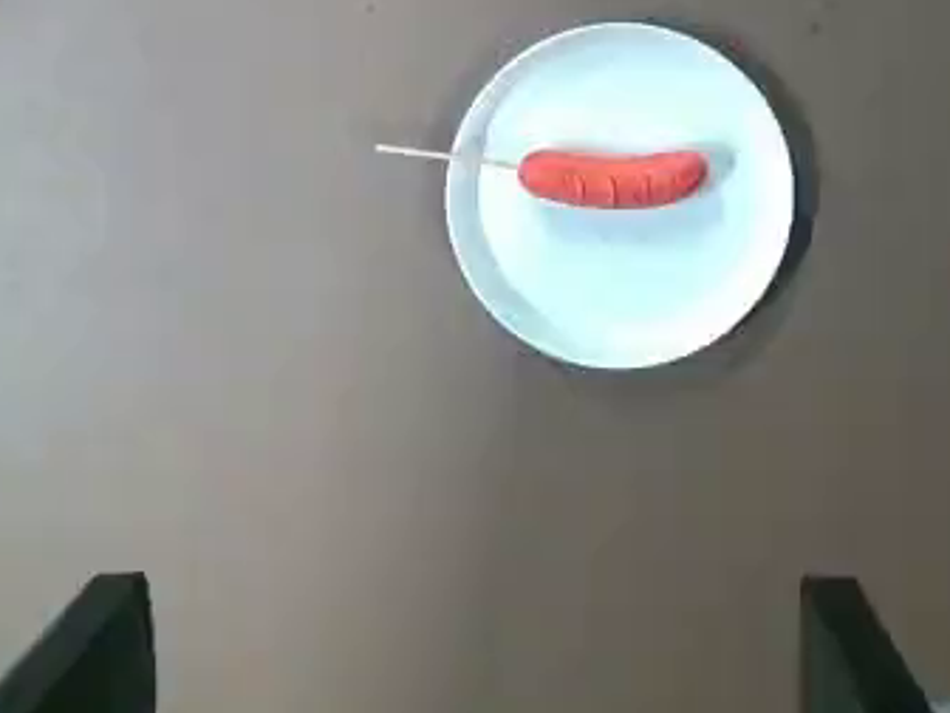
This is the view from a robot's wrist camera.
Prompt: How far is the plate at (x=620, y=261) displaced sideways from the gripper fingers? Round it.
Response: right 5 cm

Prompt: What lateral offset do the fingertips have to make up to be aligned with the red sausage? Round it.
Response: right 4 cm

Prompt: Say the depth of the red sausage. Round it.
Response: around 57 cm

